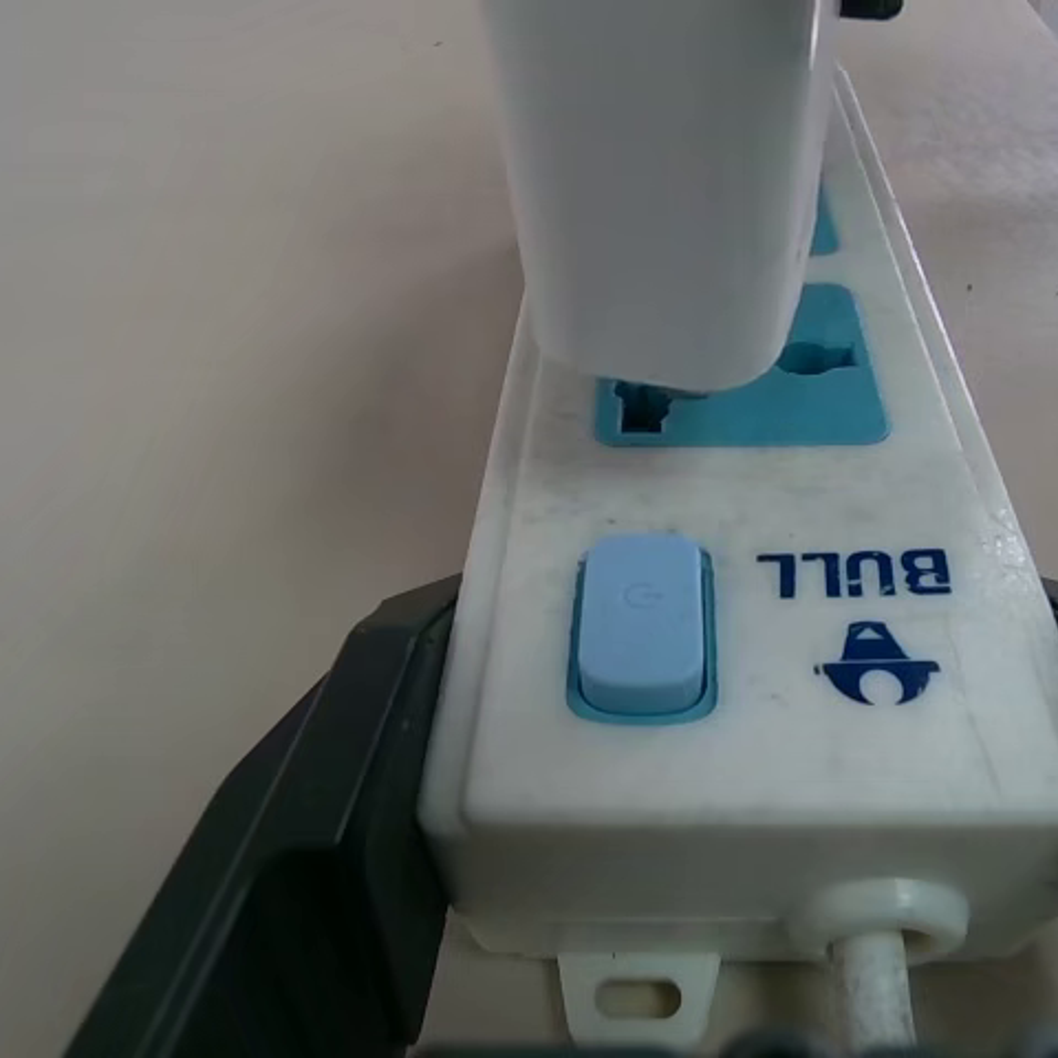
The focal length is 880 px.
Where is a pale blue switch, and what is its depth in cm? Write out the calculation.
Location: (640, 651)
Endpoints: (578, 625), (706, 625)
Size in the image = 706 − 578 = 128 px
True size ≈ 1.2 cm
Distance = focal length × true size ÷ size in the image = 880 × 1.2 ÷ 128 = 8.2 cm
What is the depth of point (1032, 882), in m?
0.074
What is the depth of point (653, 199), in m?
0.070
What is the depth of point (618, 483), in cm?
9.6
